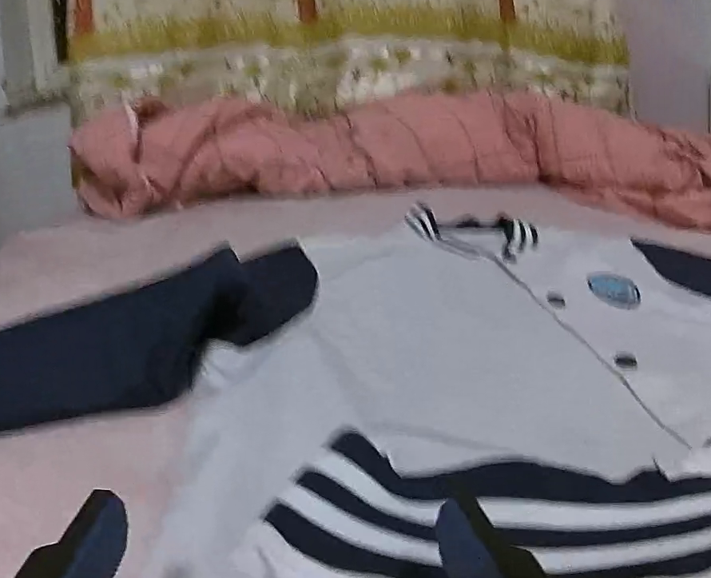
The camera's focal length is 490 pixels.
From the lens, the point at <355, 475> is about 19.8 cm away.
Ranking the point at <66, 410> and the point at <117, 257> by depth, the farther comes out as the point at <117, 257>.
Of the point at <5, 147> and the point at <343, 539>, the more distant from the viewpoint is the point at <5, 147>.
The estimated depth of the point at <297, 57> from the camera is 112.0 cm.
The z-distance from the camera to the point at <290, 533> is 16.5 cm.
